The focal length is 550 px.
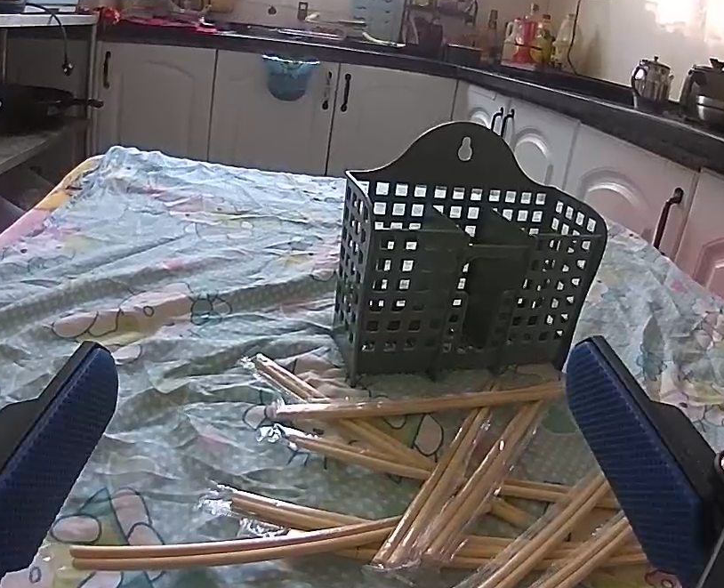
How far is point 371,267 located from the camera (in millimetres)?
323

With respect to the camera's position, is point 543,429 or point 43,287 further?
point 43,287

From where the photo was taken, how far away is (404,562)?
21.1cm

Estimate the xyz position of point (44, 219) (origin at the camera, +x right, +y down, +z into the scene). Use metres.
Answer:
(-0.325, -0.066, 0.491)

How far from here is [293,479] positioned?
0.268m

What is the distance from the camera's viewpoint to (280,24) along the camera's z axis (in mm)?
2065

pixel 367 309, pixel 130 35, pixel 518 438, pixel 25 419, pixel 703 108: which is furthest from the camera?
pixel 130 35

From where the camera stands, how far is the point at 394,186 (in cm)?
37.7

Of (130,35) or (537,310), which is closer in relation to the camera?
(537,310)

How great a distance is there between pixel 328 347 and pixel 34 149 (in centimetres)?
123.7

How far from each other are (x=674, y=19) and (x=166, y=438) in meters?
1.774

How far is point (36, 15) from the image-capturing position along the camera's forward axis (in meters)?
1.049

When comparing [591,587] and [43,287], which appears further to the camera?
[43,287]

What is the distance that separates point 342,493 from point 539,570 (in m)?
0.104

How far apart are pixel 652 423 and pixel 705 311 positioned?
0.530 meters

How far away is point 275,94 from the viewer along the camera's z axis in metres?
1.664

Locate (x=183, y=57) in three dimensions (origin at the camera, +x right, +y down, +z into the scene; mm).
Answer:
(-579, -754, 1591)

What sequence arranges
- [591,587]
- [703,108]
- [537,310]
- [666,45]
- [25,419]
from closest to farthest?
[25,419], [591,587], [537,310], [703,108], [666,45]

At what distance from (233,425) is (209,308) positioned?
13.2 centimetres

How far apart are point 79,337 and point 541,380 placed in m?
0.325

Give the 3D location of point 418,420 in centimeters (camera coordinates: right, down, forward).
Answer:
(3.3, 7.5, 31.9)

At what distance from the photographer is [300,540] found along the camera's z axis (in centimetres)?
22.6

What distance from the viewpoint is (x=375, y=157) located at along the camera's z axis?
1.835 meters
